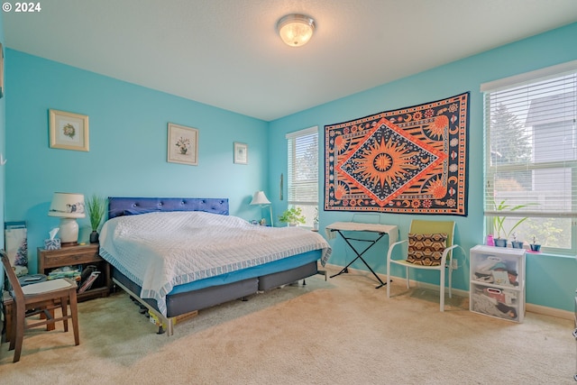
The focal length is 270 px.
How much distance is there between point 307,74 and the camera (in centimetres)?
333

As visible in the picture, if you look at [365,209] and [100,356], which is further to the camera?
[365,209]

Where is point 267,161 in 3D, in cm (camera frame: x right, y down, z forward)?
(-42, -61, 529)

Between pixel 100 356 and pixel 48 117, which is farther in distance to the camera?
pixel 48 117

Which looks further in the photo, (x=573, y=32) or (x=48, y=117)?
(x=48, y=117)

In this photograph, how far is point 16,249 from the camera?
270cm

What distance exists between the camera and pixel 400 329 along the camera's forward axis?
2.23 meters

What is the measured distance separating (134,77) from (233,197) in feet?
7.49

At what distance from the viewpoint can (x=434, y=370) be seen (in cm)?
170

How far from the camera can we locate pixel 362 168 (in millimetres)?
3822

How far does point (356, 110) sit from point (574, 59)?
2.20 meters

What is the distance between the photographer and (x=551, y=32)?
97.7 inches

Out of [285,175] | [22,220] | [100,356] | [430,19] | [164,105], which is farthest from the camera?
[285,175]

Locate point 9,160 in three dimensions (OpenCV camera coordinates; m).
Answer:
(-2.88, -0.34, 2.77)

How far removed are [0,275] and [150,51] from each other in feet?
7.73

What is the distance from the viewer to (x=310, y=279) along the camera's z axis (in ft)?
12.0

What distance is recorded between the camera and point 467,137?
9.59ft

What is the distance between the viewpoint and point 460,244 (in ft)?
9.84

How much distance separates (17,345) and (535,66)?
4.77 metres

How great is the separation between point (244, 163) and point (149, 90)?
1863mm

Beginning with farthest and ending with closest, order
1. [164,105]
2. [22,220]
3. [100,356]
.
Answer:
[164,105] → [22,220] → [100,356]

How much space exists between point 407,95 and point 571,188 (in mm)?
1874

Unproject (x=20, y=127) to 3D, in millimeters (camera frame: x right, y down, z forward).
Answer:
(-2821, -683, 2814)
